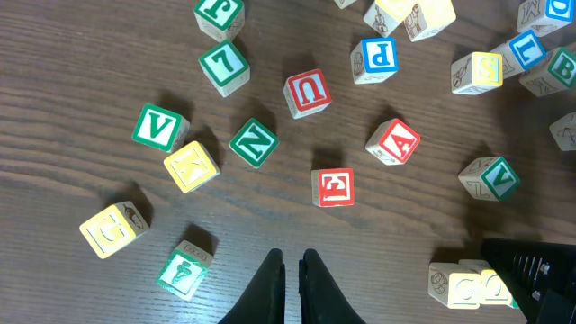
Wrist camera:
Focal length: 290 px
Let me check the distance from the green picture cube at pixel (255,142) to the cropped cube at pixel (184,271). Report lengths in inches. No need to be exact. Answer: Roughly 4 inches.
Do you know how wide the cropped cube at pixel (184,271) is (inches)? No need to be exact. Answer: Looks like 1 inch.
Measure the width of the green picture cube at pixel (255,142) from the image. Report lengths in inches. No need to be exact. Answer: About 1 inch.
